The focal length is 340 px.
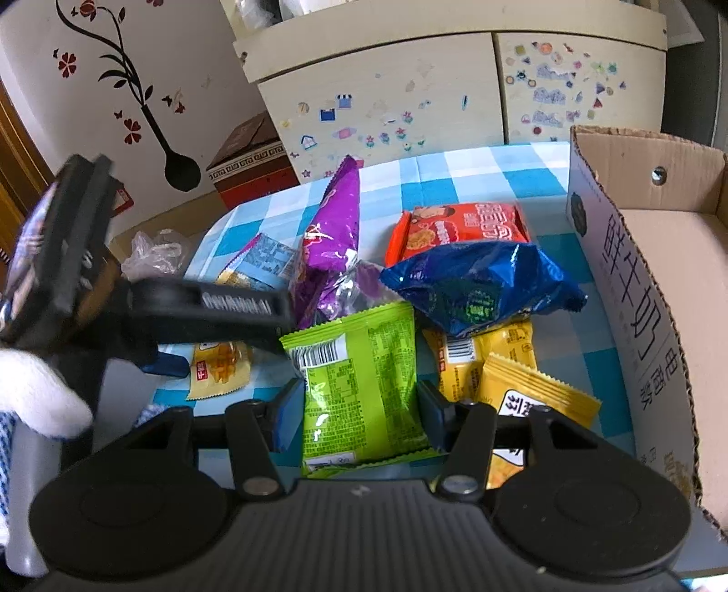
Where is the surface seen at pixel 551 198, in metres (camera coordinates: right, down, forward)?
(0.177, -0.100, 0.265)

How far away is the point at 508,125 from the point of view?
0.324m

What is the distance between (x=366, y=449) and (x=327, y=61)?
34.8 cm

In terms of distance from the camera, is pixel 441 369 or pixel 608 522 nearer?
pixel 608 522

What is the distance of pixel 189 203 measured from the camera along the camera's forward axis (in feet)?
3.097

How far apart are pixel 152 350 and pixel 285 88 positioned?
0.303m

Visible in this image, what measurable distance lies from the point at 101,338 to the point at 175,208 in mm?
1022

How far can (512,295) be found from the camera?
0.452 feet

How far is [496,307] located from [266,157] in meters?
0.536

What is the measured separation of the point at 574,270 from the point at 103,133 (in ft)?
3.881

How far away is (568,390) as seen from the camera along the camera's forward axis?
5.53 inches

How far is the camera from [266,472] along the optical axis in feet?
0.198

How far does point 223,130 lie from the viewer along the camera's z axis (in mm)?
774

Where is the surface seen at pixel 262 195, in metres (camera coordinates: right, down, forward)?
(-0.183, -0.211, 0.600)

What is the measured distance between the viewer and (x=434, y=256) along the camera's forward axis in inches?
6.86

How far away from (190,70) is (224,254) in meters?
0.671

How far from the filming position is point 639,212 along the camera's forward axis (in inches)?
8.30

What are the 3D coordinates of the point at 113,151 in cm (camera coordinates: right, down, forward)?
(-76.9, -48.5, 77.2)

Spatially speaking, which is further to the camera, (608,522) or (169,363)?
(169,363)

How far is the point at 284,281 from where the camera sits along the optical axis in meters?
0.256

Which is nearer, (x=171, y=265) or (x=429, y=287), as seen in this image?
(x=429, y=287)

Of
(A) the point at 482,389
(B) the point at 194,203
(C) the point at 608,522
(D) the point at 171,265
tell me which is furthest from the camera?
(B) the point at 194,203

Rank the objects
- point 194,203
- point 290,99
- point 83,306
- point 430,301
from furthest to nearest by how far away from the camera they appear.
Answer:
point 194,203 > point 290,99 > point 430,301 > point 83,306
